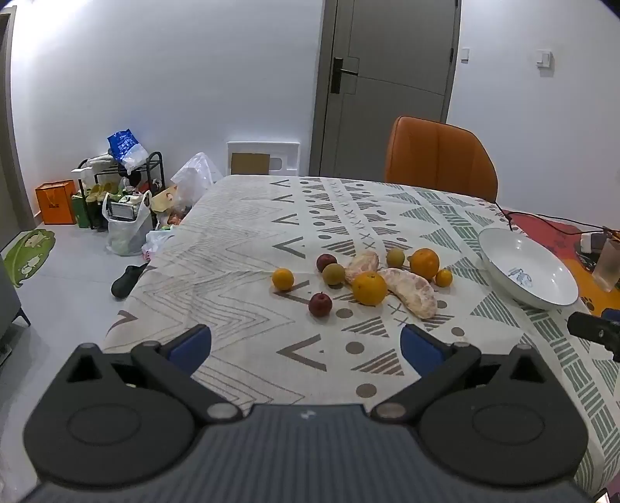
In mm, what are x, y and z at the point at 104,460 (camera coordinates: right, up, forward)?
(-40, -40, 35)

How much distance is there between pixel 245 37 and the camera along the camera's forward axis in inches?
51.10

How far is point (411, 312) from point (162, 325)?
270 mm

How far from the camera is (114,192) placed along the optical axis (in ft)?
5.116

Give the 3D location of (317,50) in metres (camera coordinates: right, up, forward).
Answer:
(0.058, 1.226, 1.380)

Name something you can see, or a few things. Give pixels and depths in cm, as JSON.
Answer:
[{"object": "shoe", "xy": [126, 277], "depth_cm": 128.0}, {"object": "empty white plate", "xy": [503, 256], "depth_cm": 41.9}, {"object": "orange chair", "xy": [439, 158], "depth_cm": 89.2}]

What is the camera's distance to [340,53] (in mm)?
1389

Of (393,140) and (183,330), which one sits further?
(393,140)

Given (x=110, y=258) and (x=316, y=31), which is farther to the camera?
(x=110, y=258)

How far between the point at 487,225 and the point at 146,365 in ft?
2.103

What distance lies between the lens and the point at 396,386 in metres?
0.229

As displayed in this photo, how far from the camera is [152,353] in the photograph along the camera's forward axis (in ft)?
0.267

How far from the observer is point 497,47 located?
95.8 centimetres

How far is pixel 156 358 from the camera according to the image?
78 mm

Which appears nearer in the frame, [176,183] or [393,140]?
[393,140]

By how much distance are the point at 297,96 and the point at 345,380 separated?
1.700 meters

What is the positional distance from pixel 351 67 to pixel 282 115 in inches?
20.72

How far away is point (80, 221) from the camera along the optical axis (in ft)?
5.407
